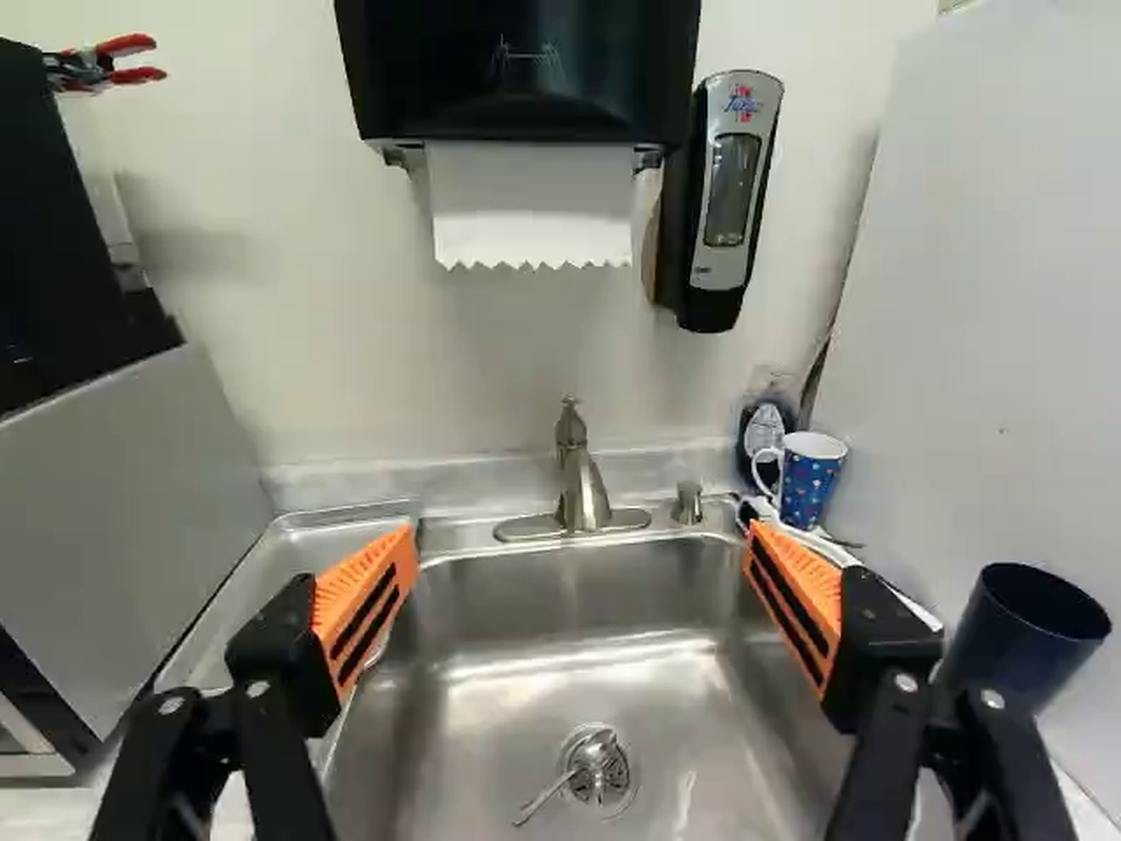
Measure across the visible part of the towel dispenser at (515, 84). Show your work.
Physical size: about 28.8 cm
Edges: (349, 84), (690, 84)
Apparent size = 690 - 349 = 341 px
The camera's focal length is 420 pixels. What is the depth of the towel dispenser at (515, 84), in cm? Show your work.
Depth = focal length * physical size / apparent size = 420 * 28.8 / 341 = 35.5 cm
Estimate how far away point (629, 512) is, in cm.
71.9
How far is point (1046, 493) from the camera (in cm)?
37.8
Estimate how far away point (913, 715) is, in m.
0.095
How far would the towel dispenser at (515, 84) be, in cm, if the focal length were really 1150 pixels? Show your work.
Depth = focal length * physical size / apparent size = 1150 * 28.8 / 341 = 97.1 cm
